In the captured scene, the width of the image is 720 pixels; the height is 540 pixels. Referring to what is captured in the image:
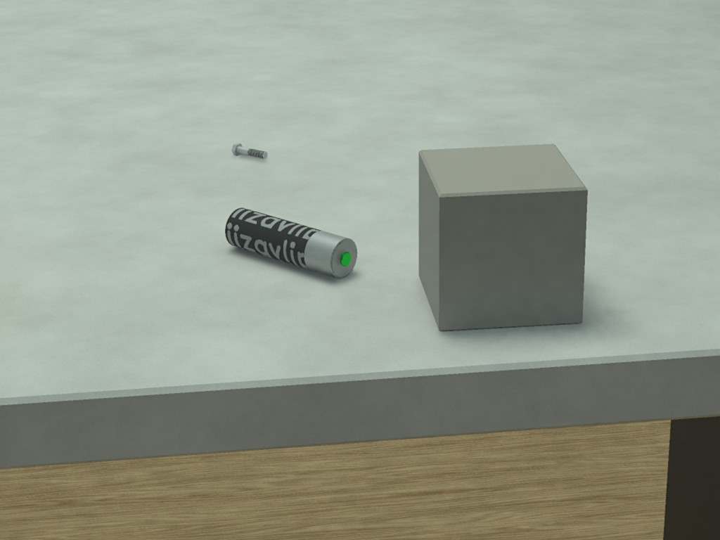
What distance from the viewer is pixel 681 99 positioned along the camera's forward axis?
0.957 m

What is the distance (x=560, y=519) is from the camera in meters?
2.329

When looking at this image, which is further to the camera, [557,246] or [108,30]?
[108,30]

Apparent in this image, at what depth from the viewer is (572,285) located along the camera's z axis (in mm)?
644

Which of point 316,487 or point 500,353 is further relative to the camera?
point 316,487

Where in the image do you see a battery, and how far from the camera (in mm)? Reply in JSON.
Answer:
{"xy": [291, 242], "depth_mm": 706}

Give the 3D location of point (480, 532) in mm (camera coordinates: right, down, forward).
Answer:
(174, 379, 2300)

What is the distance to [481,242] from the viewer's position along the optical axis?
0.633 meters

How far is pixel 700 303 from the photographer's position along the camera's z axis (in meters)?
0.670

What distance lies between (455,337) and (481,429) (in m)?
0.040

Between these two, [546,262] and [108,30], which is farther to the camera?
[108,30]

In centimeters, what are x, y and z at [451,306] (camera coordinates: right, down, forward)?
(3.7, 1.5, 64.2)

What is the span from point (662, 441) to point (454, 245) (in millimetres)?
1985

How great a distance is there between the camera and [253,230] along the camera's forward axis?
0.720 m

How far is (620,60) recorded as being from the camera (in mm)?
1045

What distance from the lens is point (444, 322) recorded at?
64.4 centimetres

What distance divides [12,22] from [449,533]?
1.317m

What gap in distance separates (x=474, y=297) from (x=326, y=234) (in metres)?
0.089
